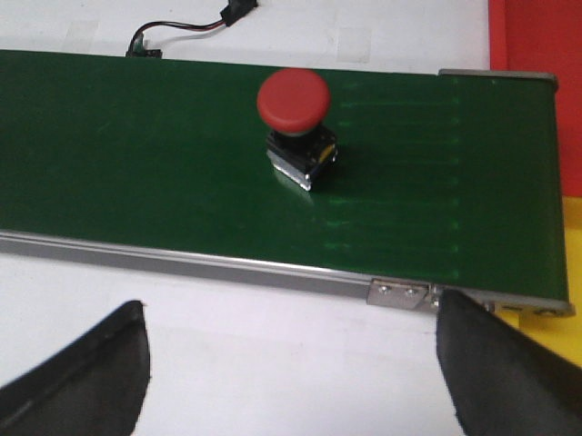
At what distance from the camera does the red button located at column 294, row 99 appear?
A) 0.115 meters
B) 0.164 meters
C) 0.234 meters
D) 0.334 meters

C

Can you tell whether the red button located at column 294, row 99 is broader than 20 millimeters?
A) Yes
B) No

A

